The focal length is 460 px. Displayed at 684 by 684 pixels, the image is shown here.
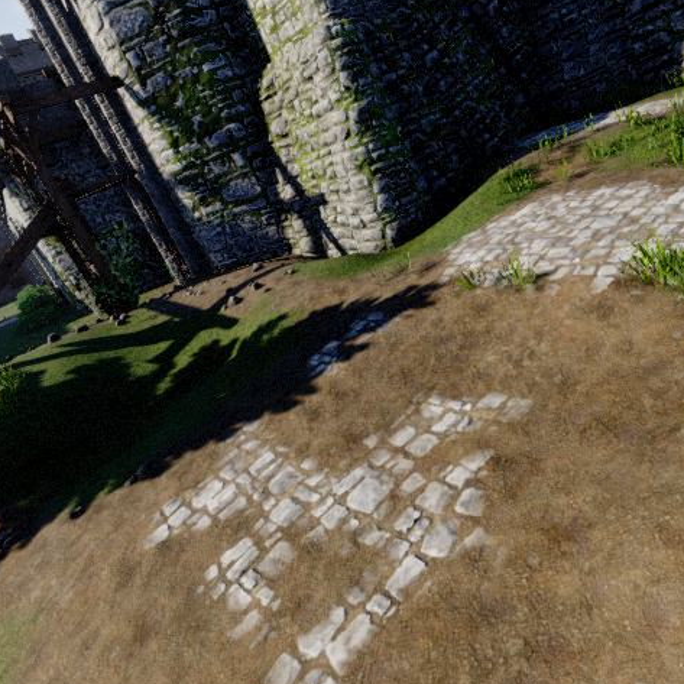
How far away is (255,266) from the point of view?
14.2 metres

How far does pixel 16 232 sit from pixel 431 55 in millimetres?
35334

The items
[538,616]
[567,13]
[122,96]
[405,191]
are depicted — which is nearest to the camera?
[538,616]

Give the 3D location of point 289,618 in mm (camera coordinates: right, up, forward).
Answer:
(-419, -2270, 4053)

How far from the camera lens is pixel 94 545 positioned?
6192 millimetres

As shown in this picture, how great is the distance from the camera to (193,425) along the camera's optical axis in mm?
8050

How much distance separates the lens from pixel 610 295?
212 inches

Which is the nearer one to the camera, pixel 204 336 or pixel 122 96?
pixel 204 336

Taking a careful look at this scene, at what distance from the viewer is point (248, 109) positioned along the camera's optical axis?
1474 centimetres

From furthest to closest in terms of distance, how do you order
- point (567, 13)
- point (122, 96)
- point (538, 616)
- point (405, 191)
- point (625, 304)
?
point (122, 96) → point (567, 13) → point (405, 191) → point (625, 304) → point (538, 616)

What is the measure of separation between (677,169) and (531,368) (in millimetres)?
5494

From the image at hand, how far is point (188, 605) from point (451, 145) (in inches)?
488

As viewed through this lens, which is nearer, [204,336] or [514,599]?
[514,599]

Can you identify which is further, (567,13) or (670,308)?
(567,13)

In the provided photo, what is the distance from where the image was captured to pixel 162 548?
5.60 meters

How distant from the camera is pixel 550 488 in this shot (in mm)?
3898

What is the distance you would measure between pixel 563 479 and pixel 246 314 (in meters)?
8.78

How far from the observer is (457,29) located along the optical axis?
12.9m

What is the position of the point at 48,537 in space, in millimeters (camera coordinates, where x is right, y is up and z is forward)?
(-4085, -2691, 6918)

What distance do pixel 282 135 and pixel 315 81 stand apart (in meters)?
2.96

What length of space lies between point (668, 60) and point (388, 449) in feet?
46.5

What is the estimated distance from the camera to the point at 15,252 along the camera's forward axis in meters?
15.2

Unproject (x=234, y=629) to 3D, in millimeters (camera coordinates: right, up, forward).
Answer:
(-901, -2438, 4210)
